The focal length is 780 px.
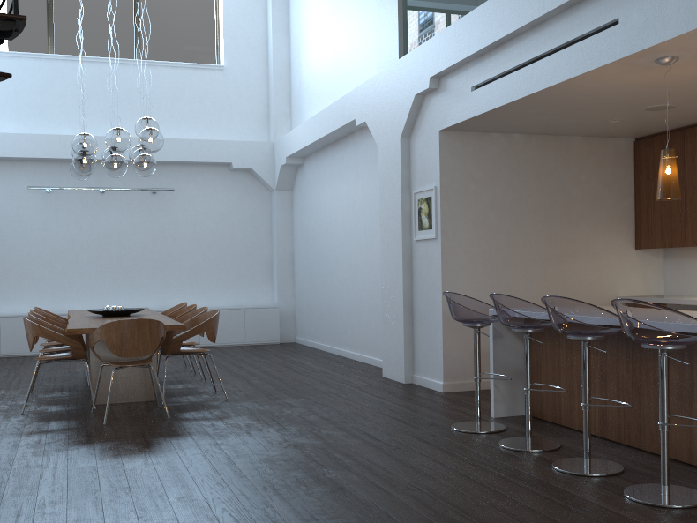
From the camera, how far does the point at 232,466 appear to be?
473 cm

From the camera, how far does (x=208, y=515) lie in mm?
3766

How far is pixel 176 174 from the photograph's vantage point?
41.9 ft

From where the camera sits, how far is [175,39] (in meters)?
13.2

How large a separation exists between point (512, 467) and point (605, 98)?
10.4 feet

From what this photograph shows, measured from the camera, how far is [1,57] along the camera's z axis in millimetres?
11919

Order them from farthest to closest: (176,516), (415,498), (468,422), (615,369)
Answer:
(468,422) > (615,369) > (415,498) > (176,516)

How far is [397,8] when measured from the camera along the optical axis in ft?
26.8

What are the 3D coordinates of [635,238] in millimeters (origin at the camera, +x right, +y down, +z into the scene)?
(2989, -236, 8245)

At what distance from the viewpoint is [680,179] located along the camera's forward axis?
765 centimetres

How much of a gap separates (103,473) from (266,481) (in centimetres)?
102

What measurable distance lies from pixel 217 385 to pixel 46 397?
169 cm

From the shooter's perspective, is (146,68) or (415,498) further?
(146,68)

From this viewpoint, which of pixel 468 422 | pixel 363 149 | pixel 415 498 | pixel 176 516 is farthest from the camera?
pixel 363 149

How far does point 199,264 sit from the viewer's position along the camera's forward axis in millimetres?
12876

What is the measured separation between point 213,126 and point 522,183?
6.69 m

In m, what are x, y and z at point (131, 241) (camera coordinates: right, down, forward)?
(-3.49, -0.33, 12.52)

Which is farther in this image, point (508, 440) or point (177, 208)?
point (177, 208)

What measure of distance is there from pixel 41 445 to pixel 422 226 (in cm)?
414

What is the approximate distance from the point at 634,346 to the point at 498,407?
144 centimetres

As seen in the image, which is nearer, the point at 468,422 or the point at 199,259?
the point at 468,422

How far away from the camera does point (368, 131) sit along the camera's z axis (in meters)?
9.81

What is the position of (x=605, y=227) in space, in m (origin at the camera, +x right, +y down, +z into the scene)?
(2.64, -0.34, 8.14)
